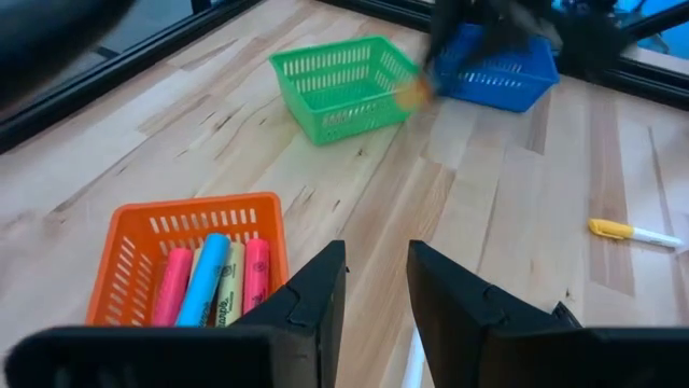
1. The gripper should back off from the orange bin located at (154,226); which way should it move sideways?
right
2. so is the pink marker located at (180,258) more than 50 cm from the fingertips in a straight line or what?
No
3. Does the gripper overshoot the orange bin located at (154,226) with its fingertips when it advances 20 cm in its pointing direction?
Yes
